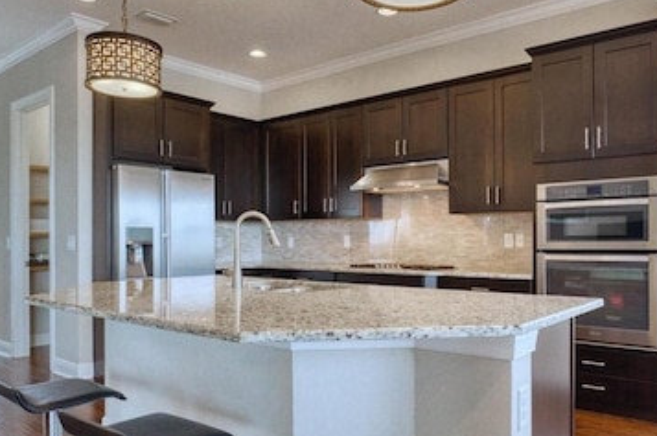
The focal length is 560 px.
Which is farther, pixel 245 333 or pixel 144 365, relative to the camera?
pixel 144 365

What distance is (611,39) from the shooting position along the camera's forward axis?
3.54 meters

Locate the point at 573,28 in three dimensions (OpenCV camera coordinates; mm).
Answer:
(1892, -1456, 4189)

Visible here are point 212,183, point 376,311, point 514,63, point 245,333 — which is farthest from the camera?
point 212,183

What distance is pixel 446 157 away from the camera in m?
4.68

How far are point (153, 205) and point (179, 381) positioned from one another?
9.79ft

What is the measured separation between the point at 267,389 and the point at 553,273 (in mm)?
2542

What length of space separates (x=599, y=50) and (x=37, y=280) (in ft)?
19.1

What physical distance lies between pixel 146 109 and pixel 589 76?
3.65 m

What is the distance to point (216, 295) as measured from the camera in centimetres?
256

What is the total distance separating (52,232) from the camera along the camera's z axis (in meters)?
5.18

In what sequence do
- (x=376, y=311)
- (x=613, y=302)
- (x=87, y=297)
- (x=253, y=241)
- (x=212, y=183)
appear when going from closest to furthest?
(x=376, y=311) < (x=87, y=297) < (x=613, y=302) < (x=212, y=183) < (x=253, y=241)

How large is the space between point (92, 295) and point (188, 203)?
2770mm

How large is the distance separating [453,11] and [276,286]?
112 inches

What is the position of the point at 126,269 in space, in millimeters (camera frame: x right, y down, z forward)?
(-1681, 441, 4800)

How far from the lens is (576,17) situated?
417 centimetres

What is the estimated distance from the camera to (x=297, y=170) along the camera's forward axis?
5.95 metres

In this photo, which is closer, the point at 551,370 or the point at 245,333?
the point at 245,333

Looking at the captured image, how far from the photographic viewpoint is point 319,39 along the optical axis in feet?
17.2

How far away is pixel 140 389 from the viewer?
2540 millimetres

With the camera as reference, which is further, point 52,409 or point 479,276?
point 479,276

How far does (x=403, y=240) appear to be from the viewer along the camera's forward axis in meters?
5.37

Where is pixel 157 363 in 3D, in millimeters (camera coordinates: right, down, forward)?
(-732, 633, 2449)
